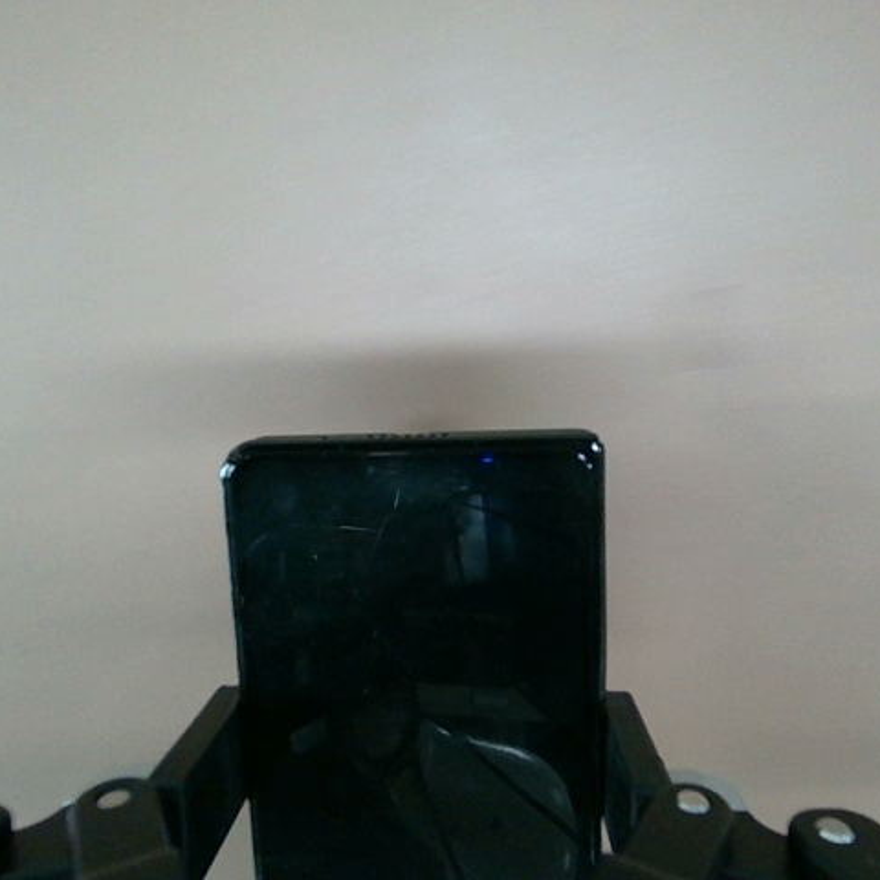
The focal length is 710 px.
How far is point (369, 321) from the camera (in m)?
0.256
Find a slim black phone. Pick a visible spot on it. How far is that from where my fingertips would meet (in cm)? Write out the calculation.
Where the fingertips would meet: at (425, 716), depth ≈ 16.4 cm
Slim black phone: at (420, 596), depth ≈ 12.9 cm
Forward = object depth - fingertip depth = 12.9 - 16.4 = -3.5 cm
Right of the fingertips ≈ 0.1 cm
Down from the fingertips ≈ -3.5 cm
Straight-line distance = √(forward² + right² + down²) = √((-3.5)² + 0.1² + (-3.5)²) = 5.0 cm
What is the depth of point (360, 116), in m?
0.240
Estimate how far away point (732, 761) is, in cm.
29.4
